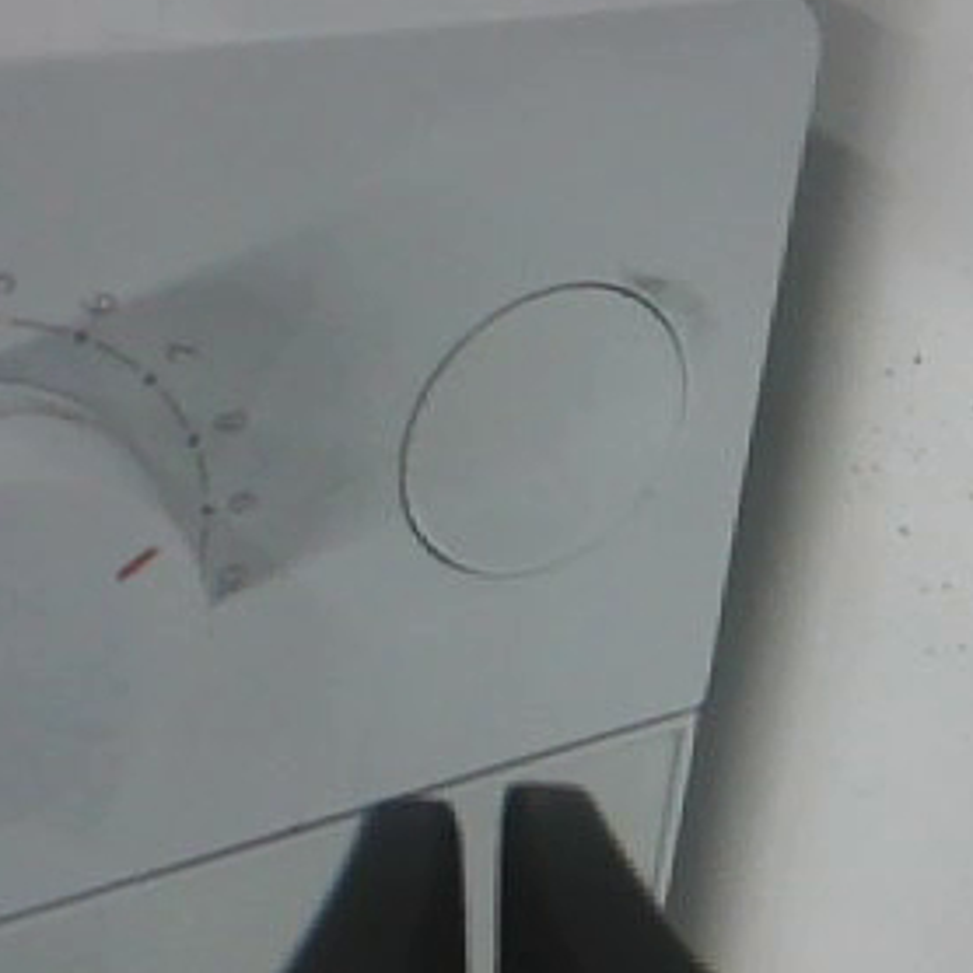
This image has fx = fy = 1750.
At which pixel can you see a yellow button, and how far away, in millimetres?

no yellow button in view

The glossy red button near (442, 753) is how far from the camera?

not found

